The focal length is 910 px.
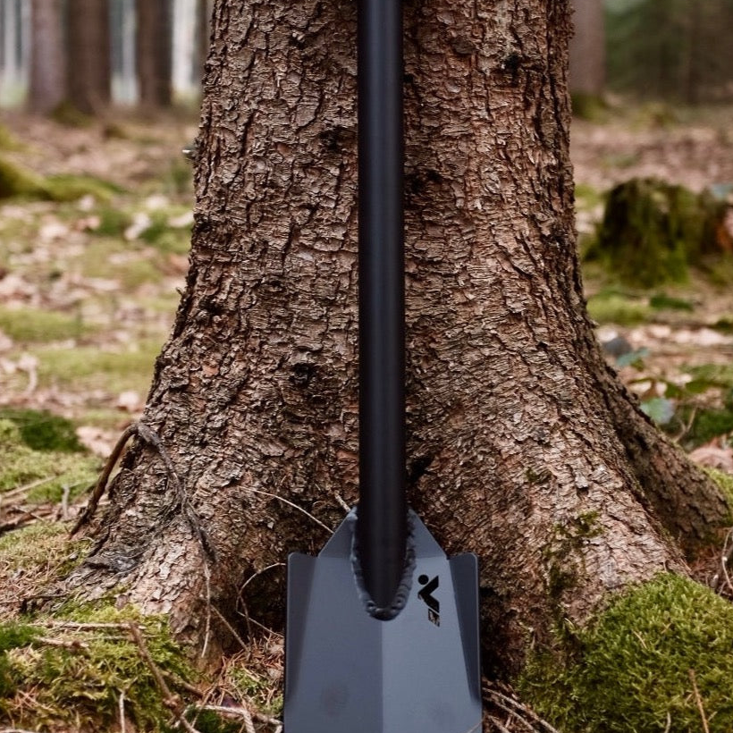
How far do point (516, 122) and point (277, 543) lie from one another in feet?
3.60

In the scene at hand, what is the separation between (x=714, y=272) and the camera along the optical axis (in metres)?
6.05

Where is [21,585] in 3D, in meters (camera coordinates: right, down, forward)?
(-0.82, 0.52, 2.18)

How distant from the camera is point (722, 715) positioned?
171cm

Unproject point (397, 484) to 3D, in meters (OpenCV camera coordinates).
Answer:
(0.06, 0.24, 1.87)

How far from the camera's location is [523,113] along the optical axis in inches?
80.4

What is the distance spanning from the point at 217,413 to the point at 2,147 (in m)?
9.08

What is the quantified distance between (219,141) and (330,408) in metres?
0.66

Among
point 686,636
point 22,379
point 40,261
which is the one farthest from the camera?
point 40,261

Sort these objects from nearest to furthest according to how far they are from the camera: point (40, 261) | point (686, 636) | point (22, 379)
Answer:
1. point (686, 636)
2. point (22, 379)
3. point (40, 261)

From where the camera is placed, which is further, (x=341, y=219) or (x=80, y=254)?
(x=80, y=254)

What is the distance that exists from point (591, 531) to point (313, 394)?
0.68 metres

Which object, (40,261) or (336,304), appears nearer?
(336,304)

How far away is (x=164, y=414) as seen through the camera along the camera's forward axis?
2170 millimetres

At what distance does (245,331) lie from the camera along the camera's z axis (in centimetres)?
207

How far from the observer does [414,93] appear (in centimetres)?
198

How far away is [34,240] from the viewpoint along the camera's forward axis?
689cm

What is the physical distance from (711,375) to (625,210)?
249 cm

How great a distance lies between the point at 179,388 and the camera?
7.08ft

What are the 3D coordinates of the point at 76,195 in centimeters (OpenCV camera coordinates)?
(-258, -152, 808)

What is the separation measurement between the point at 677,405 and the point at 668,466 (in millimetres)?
1295

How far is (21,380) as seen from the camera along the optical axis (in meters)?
4.34

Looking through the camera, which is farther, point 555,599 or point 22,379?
point 22,379
